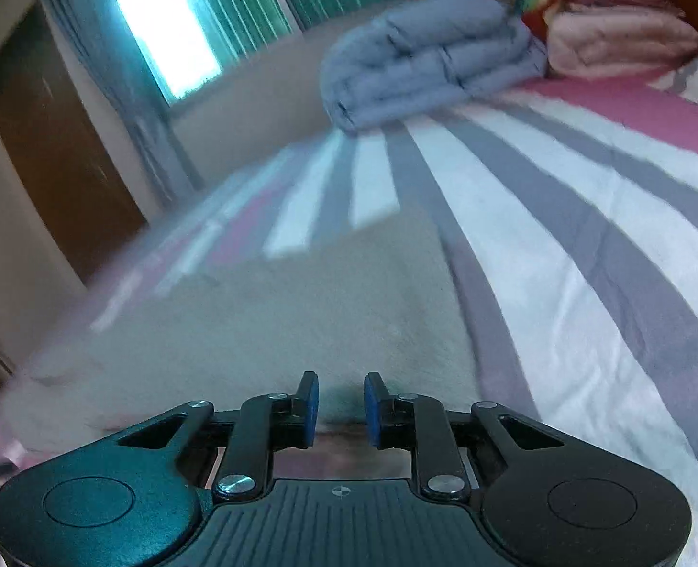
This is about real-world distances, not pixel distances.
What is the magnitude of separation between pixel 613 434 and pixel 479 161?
0.312 m

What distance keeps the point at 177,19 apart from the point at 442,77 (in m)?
1.526

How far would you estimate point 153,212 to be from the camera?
1696mm

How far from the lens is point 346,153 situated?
62.7cm

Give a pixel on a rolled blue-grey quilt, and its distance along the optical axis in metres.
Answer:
(427, 50), 0.649 metres

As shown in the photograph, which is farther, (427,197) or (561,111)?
(561,111)

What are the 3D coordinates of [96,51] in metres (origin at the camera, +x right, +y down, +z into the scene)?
(-1.206, -1.142, 1.113)

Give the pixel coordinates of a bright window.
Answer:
(170, 36)

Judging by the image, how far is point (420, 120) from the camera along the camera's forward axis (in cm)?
63.2

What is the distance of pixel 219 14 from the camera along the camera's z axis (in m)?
1.290

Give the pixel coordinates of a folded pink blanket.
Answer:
[618, 36]

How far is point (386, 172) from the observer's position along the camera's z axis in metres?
0.425

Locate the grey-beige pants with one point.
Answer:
[293,309]

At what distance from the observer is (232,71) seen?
1.394 meters

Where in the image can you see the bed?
(581, 260)

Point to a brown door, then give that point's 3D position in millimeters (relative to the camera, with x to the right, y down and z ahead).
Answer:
(54, 156), at (-1701, -760, 1437)

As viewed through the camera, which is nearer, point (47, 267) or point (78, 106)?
point (78, 106)

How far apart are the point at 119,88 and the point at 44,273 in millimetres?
1290

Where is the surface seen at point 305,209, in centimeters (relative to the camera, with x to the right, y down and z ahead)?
(-5.4, -9.3, 43.7)

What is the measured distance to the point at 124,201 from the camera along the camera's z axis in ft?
5.359

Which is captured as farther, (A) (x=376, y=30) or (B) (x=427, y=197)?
(A) (x=376, y=30)

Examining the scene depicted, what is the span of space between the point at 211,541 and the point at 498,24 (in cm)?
88.1

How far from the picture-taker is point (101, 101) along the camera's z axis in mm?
1348
